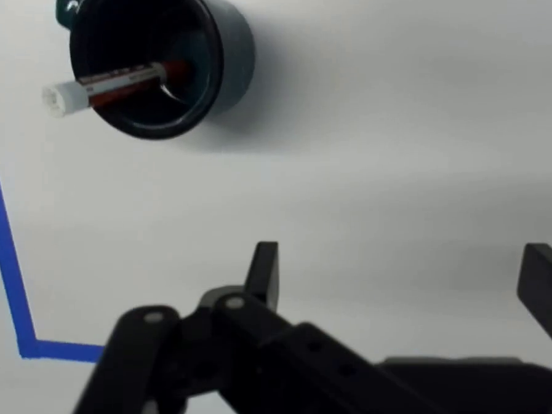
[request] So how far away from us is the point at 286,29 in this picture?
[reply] 35.4 cm
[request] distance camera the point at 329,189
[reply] 38.7 cm
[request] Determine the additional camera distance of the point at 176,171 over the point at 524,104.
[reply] 8.8 cm
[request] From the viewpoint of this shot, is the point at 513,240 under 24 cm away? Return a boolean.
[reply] false
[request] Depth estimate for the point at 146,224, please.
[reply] 44.1 cm
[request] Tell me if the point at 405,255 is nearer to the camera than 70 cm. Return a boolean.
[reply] true
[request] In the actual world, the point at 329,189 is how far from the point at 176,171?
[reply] 13.9 cm
